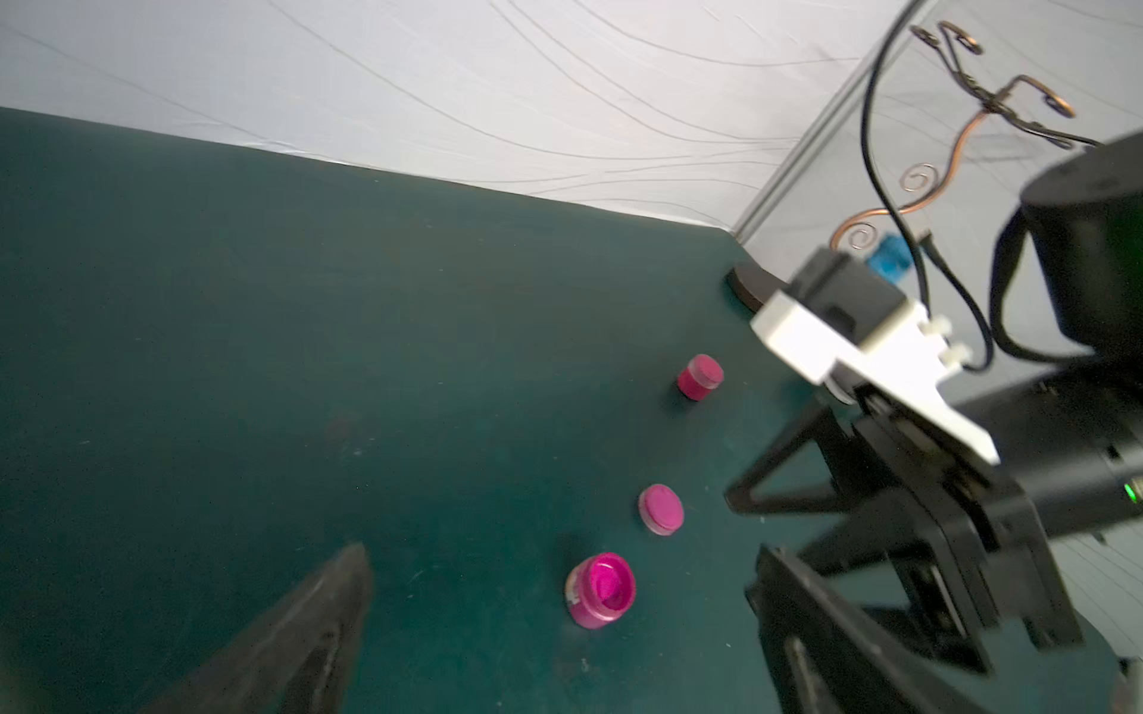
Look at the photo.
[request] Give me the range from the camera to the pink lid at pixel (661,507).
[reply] Roughly 11.9 in.
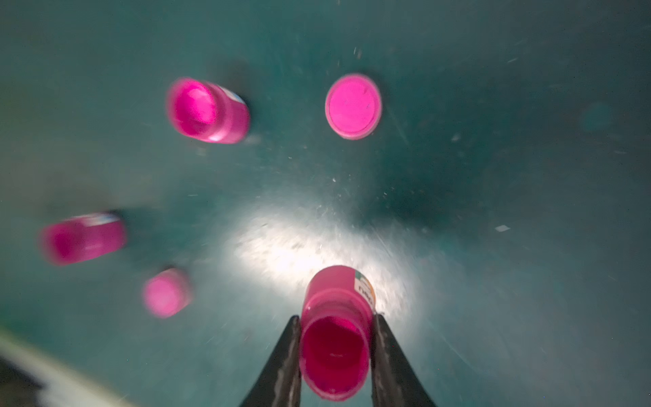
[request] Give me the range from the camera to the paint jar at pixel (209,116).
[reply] Roughly 5.6 in.
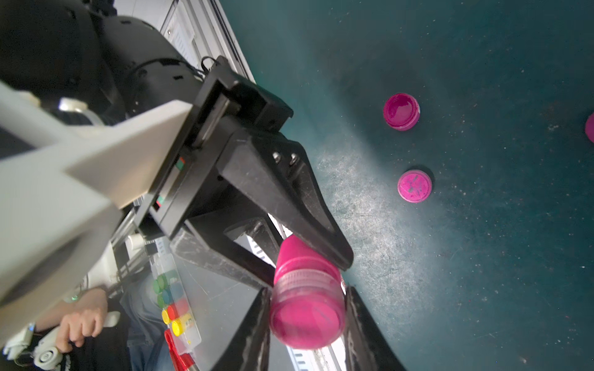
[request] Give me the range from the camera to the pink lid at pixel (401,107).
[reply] Roughly 8.3 in.
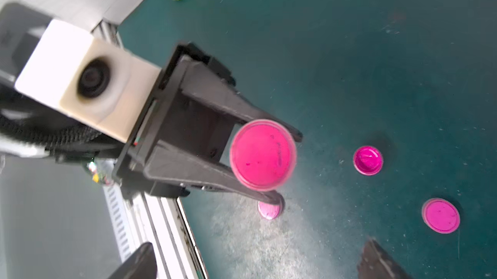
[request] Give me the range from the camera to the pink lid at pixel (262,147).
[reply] Roughly 5.1 in.
